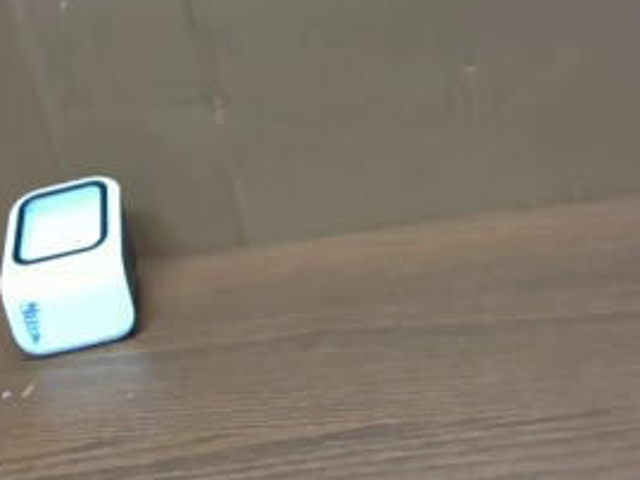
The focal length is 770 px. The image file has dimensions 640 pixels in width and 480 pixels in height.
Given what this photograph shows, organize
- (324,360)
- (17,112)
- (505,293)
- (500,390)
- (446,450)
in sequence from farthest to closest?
(17,112) → (505,293) → (324,360) → (500,390) → (446,450)

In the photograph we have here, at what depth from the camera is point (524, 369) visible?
1.394ft

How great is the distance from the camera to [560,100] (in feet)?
1.904

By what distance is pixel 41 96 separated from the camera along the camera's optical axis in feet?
2.032

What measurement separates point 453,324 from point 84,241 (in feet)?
0.848

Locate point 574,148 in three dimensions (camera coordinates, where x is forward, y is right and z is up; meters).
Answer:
(0.593, 0.183, 0.066)

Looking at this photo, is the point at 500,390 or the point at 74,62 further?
the point at 74,62

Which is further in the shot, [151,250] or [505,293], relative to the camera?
[151,250]

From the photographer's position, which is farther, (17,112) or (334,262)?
(17,112)

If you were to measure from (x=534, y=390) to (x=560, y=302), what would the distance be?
9.0cm

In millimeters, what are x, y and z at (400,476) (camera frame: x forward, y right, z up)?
(363, 37, -111)

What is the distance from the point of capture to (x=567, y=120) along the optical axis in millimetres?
586

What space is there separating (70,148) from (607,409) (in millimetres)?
458

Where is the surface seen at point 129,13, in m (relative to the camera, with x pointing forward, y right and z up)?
(0.584, -0.146, 0.173)

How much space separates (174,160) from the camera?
0.630m

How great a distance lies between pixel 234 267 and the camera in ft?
2.012

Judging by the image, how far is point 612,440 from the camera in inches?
14.35

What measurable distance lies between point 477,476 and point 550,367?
9.1 cm

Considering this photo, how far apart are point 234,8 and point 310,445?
336 millimetres

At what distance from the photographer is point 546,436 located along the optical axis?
1.223ft

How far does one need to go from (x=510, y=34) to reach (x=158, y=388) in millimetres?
343

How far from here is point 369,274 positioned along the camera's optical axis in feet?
1.830

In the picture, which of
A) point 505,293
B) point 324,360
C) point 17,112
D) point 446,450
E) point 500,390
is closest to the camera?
point 446,450
